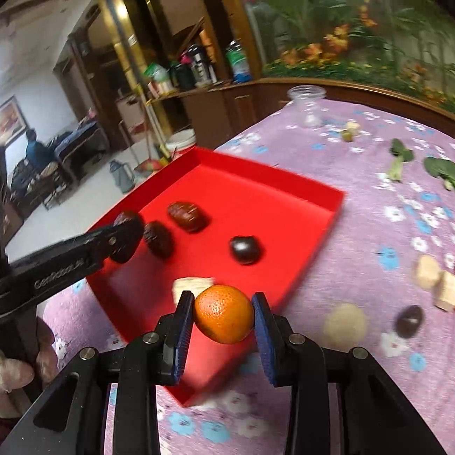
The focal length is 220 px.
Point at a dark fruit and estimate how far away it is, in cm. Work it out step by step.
Pixel: (246, 248)
Edge pixels: (231, 250), (261, 250)
Size in pixels = 261 - 231 = 30 px
Real size ≈ 2.7 cm
Distance = focal length × real size / size in pixels = 220 × 2.7 / 30 = 19.8 cm
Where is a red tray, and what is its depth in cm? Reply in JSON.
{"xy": [246, 198], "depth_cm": 25.8}
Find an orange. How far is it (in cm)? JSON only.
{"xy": [223, 312], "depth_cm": 10.3}
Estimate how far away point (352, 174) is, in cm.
25.2
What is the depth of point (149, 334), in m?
0.079
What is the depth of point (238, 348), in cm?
15.1
